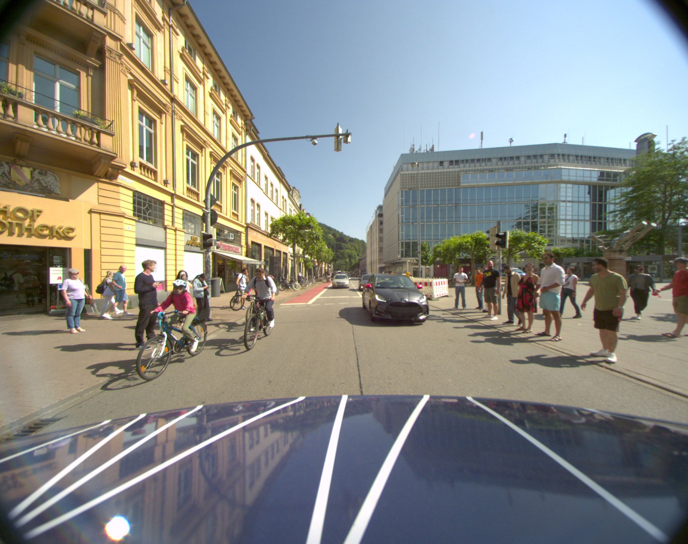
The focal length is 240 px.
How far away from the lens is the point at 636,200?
38.4 m

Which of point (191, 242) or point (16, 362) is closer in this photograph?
point (16, 362)

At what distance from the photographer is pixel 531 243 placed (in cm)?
2382

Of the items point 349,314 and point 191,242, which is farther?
point 191,242

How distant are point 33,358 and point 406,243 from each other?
59122 millimetres

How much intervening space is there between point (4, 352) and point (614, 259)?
1541 inches

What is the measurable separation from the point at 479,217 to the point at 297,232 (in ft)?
168

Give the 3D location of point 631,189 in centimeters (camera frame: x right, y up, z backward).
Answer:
(4708, 1394, -3968)

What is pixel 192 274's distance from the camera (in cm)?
1446

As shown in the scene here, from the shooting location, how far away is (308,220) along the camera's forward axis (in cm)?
2233

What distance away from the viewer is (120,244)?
9.61 metres

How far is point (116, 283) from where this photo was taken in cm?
794

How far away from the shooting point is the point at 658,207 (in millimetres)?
40819

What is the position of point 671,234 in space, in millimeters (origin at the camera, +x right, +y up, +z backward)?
(48833, 6081, -36205)

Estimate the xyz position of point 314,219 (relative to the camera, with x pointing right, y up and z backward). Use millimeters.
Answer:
(-2918, 5146, -22732)

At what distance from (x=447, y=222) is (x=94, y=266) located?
6017cm

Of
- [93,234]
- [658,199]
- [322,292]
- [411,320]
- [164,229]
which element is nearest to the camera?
[411,320]

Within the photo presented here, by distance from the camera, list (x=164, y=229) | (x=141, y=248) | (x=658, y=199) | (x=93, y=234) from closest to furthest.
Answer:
(x=93, y=234) → (x=141, y=248) → (x=164, y=229) → (x=658, y=199)

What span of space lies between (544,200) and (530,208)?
2985 mm

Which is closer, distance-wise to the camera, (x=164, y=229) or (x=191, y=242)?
(x=164, y=229)

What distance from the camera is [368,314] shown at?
27.0 ft

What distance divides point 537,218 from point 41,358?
72354 millimetres

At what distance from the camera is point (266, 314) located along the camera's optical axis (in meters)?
5.55
